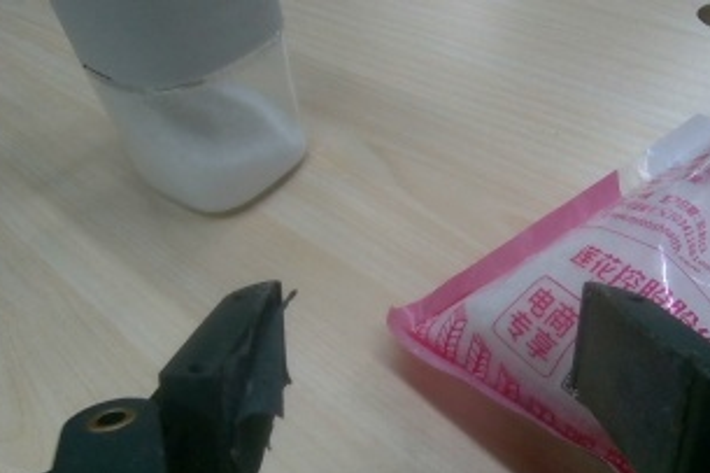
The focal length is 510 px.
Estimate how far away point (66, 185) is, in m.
0.259
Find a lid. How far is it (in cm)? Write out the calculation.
Location: (152, 43)
Edge pixels: (73, 44), (261, 44)
Size in the image = 261 - 73 = 188 px
Physical size ≈ 6.8 cm
Depth = focal length × physical size / size in the image = 510 × 6.8 / 188 = 18.4 cm
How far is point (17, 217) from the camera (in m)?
0.246
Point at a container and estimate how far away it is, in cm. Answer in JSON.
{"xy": [182, 59], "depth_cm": 18.0}
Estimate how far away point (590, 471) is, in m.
0.156
